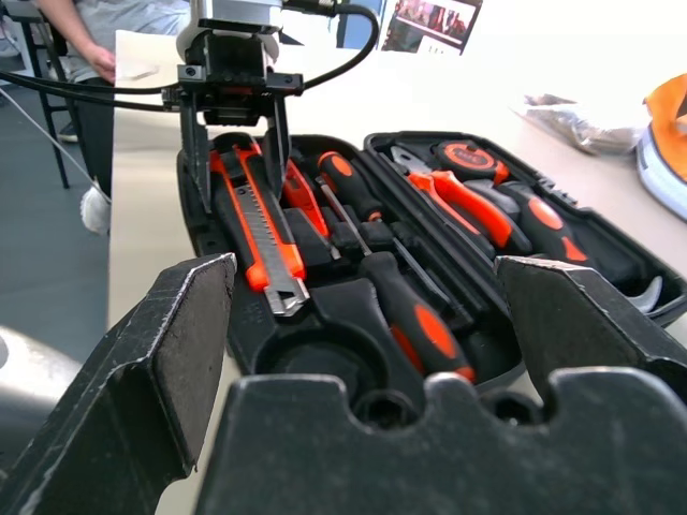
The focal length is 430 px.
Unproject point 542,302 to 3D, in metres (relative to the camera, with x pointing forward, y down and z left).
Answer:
(0.081, 0.009, -0.040)

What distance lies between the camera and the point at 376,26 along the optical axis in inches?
10.74

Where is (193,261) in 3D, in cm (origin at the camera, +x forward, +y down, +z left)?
(8.8, 0.1, 3.0)

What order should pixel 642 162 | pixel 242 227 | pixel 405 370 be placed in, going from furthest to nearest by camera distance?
pixel 642 162 → pixel 242 227 → pixel 405 370

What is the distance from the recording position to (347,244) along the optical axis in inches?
9.86

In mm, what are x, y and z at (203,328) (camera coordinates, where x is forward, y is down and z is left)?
(78, 14, 25)

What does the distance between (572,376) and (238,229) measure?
0.205m

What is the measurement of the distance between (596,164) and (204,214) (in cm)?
47.9

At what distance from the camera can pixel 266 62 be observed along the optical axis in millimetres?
259

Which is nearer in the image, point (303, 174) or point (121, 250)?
point (121, 250)

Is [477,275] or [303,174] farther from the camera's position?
[303,174]

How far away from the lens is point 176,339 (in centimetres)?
6.5

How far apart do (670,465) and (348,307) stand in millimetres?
169

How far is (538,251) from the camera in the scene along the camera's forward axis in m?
0.287

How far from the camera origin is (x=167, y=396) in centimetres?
6.1

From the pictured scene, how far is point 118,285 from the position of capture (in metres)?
0.227

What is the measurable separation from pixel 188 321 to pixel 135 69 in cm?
51.1

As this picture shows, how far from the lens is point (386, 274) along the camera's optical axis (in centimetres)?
22.9

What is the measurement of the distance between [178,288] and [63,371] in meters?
0.363

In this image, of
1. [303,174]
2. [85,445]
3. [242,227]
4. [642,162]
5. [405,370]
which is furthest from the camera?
[642,162]

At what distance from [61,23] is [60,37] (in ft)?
0.328

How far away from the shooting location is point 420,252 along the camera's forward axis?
0.263 m

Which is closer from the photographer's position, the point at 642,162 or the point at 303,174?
the point at 303,174
